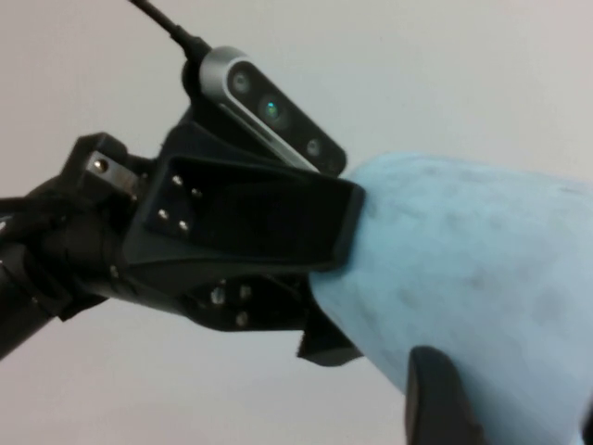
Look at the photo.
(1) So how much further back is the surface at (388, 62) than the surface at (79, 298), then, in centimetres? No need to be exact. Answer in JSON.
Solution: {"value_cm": 33}
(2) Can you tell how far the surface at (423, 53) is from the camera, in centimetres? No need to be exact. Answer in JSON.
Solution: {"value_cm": 63}
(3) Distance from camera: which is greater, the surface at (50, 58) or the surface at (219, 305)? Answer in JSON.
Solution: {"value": "surface at (50, 58)"}
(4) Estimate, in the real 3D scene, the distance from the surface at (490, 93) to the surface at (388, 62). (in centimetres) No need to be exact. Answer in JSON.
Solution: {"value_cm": 12}
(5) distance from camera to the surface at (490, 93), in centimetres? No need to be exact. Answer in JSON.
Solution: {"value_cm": 64}
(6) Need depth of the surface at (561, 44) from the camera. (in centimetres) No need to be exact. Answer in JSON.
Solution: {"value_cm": 63}
